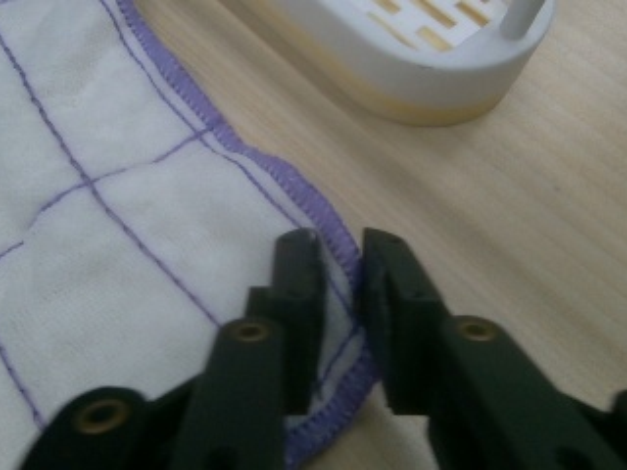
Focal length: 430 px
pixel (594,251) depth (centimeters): 12.4
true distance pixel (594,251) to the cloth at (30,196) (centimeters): 16.4
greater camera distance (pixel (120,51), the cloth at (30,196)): pixel (120,51)
